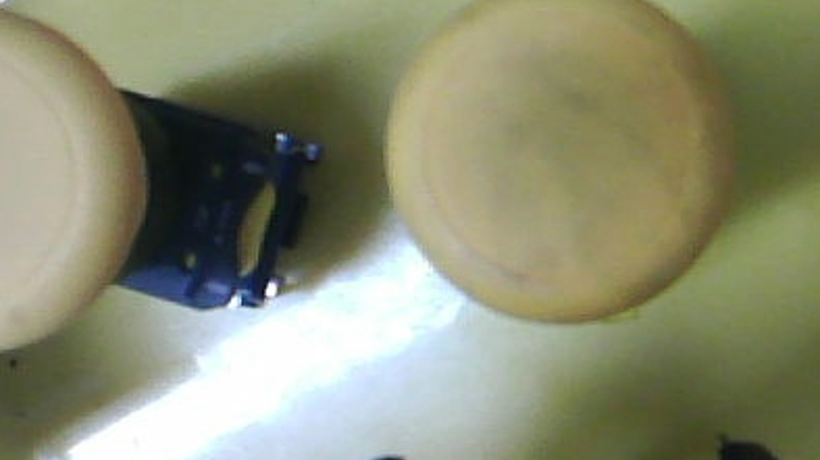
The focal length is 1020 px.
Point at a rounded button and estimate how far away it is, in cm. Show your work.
Position in the image: (19, 152)
Edges: (22, 19), (22, 344)
Size in pixels = 344 - 19 = 325 px
Actual size ≈ 3.7 cm
Depth = focal length * actual size / size in pixels = 1020 * 3.7 / 325 = 11.6 cm
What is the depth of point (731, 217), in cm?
18.9
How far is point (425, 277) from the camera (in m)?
0.192
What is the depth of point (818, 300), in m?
0.188
